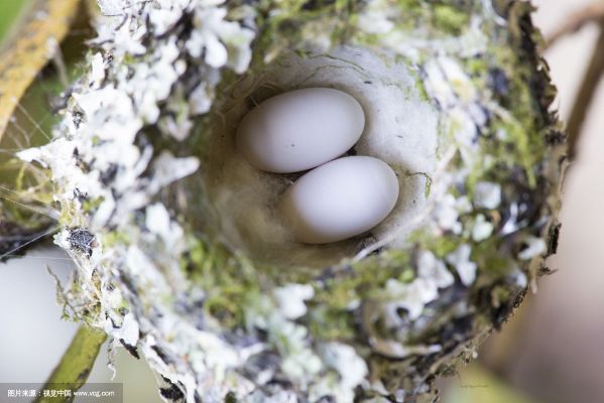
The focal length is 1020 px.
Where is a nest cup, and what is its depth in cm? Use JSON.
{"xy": [378, 139], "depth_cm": 10.5}
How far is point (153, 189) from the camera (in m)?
0.087
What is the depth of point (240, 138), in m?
0.099
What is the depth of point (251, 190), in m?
0.102
